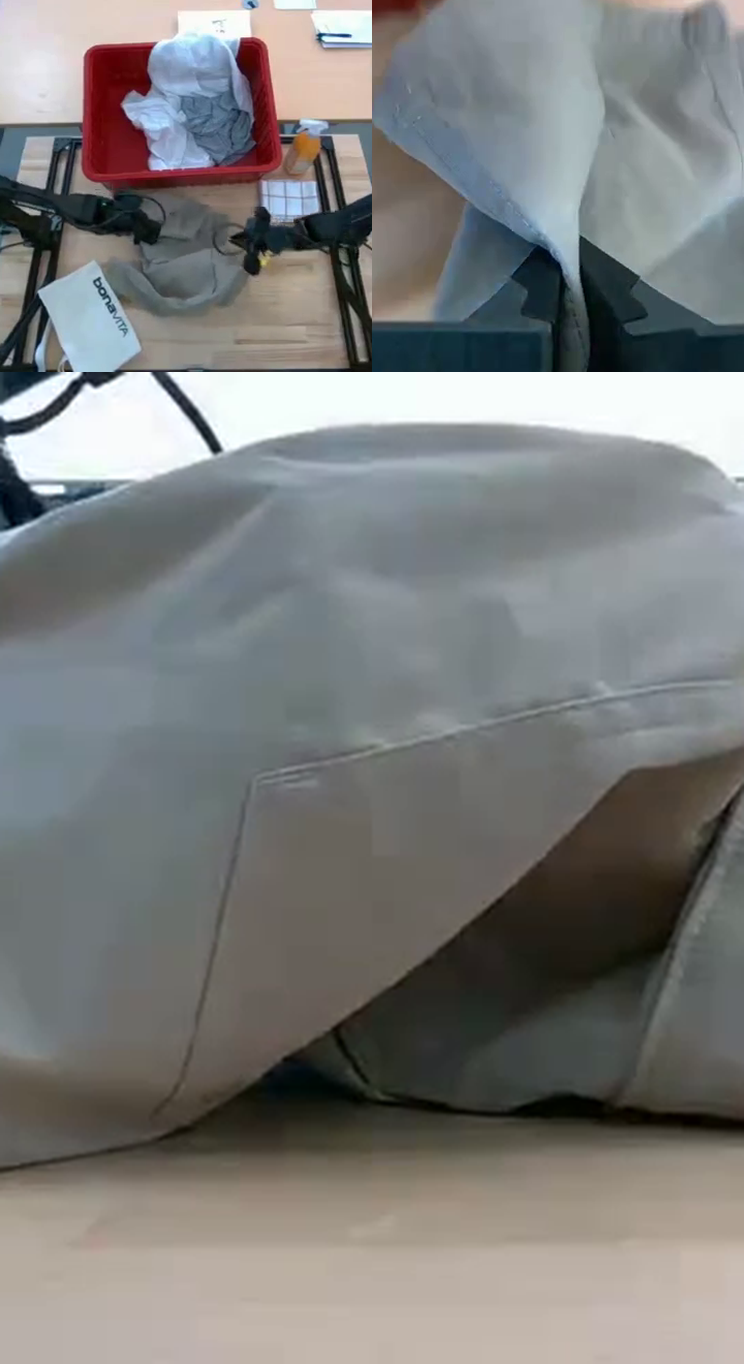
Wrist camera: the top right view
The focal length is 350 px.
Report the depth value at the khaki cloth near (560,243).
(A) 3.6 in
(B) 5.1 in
(A) 3.6 in
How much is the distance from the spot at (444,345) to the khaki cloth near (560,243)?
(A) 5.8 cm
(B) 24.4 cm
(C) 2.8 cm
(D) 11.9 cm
(A) 5.8 cm
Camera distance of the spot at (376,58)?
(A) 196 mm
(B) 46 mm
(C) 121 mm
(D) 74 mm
(A) 196 mm
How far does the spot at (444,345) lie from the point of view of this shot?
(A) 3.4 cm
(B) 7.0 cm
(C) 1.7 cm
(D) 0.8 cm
(A) 3.4 cm
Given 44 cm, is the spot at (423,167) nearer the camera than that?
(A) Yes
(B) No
(A) Yes
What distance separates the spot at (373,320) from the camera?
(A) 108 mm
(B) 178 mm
(B) 178 mm
